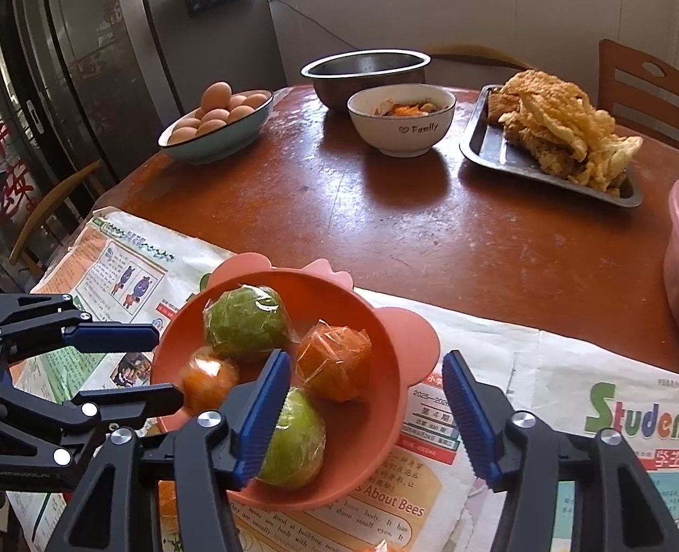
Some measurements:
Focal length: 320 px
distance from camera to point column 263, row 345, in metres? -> Roughly 0.168 m.
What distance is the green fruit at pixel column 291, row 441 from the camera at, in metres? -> The green fruit at pixel column 291, row 441 sits about 0.122 m away.
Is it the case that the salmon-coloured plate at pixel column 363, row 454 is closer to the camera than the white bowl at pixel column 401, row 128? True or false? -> true
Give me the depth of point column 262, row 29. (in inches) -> About 34.4 in from the camera.
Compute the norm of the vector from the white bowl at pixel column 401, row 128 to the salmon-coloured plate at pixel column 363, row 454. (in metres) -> That's roughly 0.263 m.
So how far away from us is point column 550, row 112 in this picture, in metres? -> Its depth is about 0.236 m.
